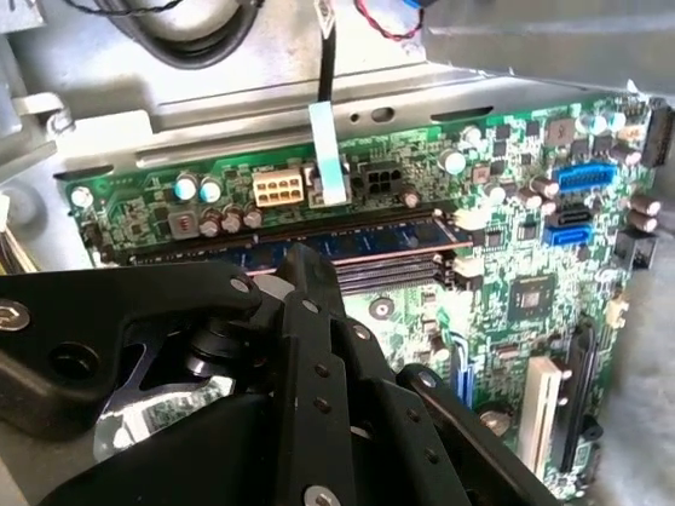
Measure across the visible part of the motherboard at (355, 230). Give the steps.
Real size ≈ 23.4 cm
Edge pixels: (135, 171), (628, 305)
Size in pixels = √((628 - 135)² + (305 - 171)²) = 511 px
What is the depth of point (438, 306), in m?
0.23
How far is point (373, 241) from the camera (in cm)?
18.2
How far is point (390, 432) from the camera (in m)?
0.09
